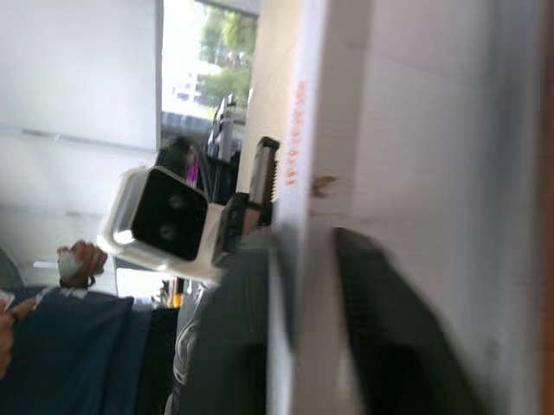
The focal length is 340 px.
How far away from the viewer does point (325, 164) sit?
0.09 m

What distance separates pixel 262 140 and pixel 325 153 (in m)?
0.11

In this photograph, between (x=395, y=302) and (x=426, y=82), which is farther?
(x=426, y=82)

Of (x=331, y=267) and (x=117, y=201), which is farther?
(x=117, y=201)

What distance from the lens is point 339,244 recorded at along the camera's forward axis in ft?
0.28

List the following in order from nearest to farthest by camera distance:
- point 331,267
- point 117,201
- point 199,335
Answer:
1. point 199,335
2. point 331,267
3. point 117,201

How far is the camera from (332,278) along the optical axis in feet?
0.30

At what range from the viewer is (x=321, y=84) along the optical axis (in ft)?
0.31

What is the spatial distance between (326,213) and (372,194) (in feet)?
0.07

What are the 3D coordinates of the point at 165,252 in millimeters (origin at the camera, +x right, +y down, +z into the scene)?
(-56, 24, 179)

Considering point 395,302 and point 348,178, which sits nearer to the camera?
point 395,302

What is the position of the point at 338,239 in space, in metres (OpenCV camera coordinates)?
(0.017, 0.008, 0.088)

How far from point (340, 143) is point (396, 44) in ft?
0.14

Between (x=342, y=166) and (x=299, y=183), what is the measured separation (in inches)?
0.54

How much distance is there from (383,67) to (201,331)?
0.10 m

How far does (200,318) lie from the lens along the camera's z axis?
0.221 feet

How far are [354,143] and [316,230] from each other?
29 mm

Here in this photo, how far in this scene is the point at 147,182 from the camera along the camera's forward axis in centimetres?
17.3

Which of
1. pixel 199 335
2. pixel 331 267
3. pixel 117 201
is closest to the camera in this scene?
pixel 199 335

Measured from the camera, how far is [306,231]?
9.0cm

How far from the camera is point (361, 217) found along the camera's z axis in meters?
0.10

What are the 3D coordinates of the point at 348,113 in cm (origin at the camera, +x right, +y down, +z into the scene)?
(2.2, -2.7, 9.8)

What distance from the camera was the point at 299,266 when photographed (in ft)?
0.29
